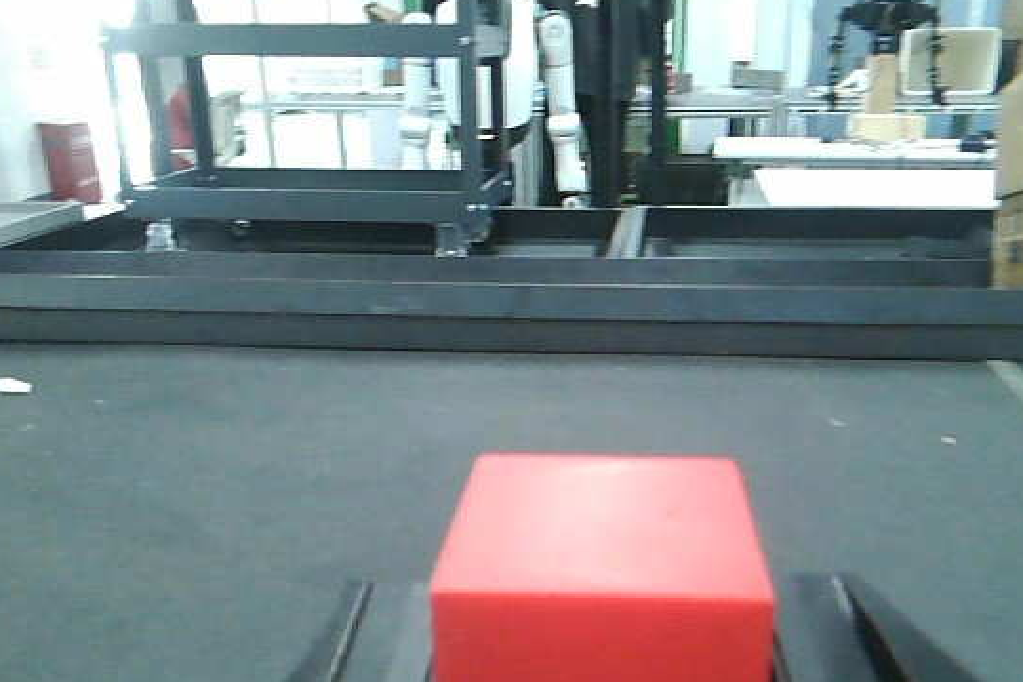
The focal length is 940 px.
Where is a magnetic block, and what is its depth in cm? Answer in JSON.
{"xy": [601, 591], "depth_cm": 8.9}
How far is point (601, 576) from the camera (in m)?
0.091
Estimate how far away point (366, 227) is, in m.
1.856
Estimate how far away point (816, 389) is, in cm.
92.2
